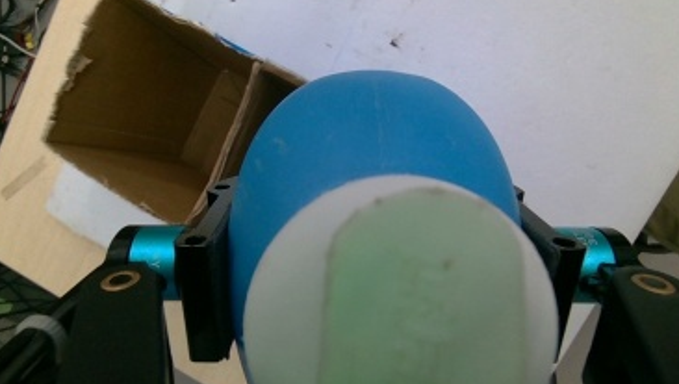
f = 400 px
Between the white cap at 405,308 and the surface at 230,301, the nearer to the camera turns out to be the white cap at 405,308.
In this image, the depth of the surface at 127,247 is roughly 8.5 centimetres.
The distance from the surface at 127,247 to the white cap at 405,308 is 6.2 centimetres.
